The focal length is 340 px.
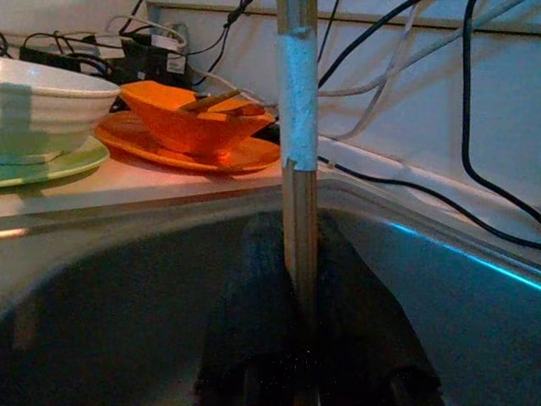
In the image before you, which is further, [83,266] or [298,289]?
[83,266]

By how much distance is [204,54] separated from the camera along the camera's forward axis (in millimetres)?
681

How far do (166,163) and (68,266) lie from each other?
173 mm

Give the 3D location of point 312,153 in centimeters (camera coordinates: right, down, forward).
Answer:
(0.8, -0.9, 6.6)

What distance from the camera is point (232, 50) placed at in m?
0.626

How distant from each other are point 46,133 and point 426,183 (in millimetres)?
391

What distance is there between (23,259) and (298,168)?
17.5cm

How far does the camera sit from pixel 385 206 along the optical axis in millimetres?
375

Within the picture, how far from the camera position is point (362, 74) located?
1.479 feet

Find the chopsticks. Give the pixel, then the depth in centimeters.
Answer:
(297, 127), 6.6 centimeters

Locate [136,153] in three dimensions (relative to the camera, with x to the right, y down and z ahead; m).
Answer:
(-0.136, -0.047, 0.350)

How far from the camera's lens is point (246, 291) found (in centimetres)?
6.2

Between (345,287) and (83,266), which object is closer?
(345,287)

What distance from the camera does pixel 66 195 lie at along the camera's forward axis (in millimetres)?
247

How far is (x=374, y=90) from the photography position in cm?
44.2

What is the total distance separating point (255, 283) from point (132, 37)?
74.6cm

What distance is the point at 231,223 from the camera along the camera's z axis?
0.957ft

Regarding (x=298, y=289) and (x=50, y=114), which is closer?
(x=298, y=289)
